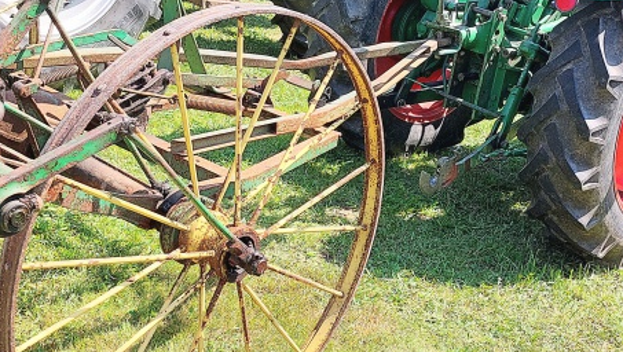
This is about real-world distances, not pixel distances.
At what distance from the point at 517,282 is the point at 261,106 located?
5.01ft

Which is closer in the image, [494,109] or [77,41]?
[77,41]

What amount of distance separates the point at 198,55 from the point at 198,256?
0.88m

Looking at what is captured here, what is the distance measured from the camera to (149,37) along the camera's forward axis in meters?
2.13

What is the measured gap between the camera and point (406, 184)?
4.39 meters

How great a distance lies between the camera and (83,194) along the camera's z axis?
2.37m

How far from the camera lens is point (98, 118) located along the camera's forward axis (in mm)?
2343

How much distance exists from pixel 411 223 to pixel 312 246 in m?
0.48

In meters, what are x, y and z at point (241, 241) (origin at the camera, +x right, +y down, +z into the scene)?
(-0.17, 0.16, 2.51)

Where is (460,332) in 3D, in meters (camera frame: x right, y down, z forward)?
(0.48, 0.50, 3.34)

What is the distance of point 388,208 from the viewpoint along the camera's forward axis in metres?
4.16

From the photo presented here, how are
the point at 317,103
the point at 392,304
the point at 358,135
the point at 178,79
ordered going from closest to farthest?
the point at 178,79
the point at 317,103
the point at 392,304
the point at 358,135

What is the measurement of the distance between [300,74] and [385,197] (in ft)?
3.52

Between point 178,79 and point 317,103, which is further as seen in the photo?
point 317,103

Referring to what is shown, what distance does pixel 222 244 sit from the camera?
251 cm

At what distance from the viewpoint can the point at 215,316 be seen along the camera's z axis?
322 cm

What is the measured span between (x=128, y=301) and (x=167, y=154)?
29.9 inches

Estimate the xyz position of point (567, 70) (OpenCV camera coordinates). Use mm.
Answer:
(857, -355, 3415)

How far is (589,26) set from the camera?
3.43 meters

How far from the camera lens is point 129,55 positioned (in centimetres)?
206

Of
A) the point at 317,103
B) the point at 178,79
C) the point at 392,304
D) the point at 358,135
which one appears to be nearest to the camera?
the point at 178,79

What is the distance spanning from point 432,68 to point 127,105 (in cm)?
186

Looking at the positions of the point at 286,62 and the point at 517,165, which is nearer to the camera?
the point at 286,62
